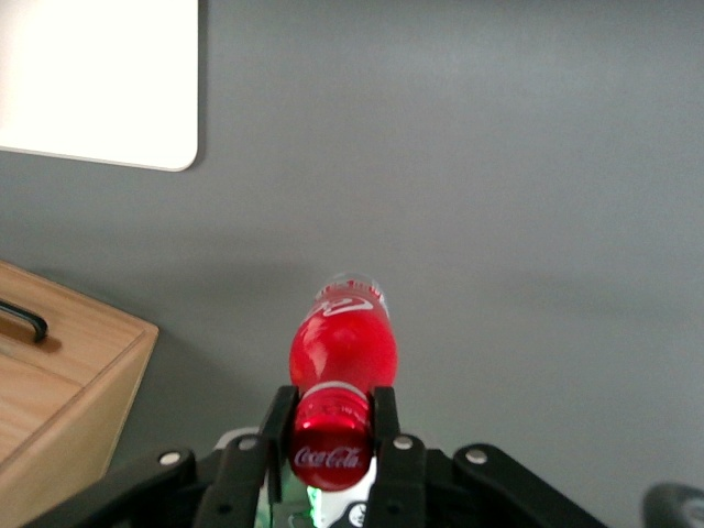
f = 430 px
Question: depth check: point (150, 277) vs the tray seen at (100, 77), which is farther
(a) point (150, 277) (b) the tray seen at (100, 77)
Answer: a

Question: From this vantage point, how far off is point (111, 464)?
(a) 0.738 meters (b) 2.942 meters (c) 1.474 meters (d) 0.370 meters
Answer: a

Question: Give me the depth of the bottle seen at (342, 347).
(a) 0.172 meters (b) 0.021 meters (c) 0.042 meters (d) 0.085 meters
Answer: a

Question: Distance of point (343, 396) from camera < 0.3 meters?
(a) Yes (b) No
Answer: a

